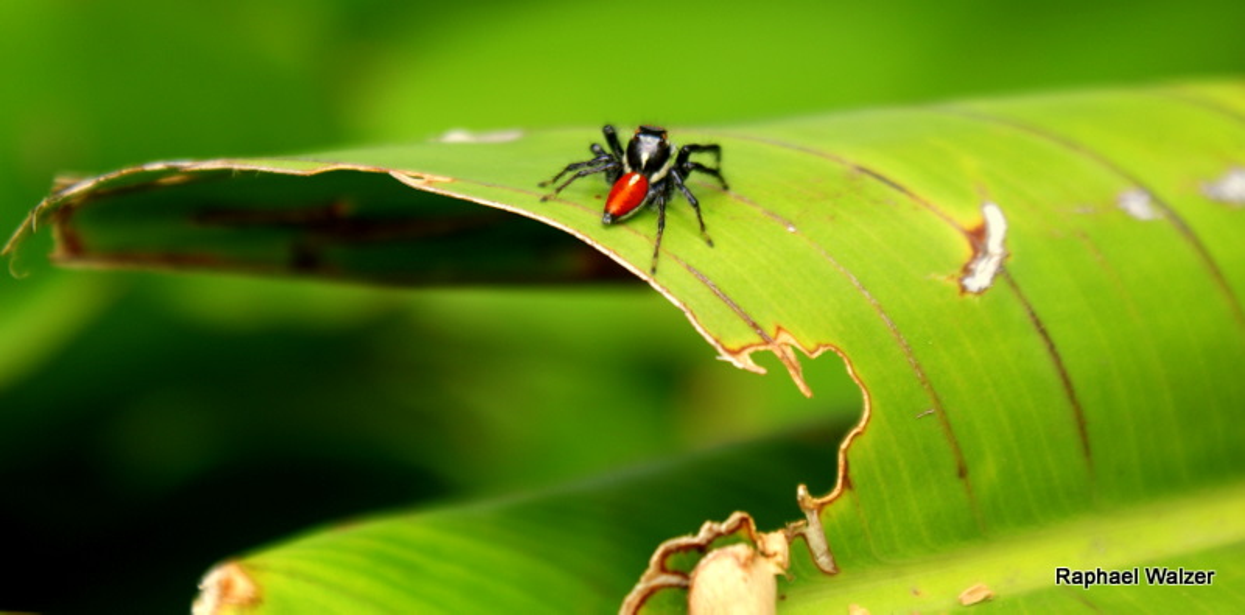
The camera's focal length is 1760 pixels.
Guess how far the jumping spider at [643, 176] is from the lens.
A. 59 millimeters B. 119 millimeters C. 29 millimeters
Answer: B
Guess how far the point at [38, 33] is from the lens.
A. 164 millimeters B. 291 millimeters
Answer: A
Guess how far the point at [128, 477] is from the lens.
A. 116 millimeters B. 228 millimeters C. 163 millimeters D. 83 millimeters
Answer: C
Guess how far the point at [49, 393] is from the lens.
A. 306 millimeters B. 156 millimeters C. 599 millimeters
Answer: B
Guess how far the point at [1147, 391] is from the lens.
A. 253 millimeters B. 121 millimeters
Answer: B
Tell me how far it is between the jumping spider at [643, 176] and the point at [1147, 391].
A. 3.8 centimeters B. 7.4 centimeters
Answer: A
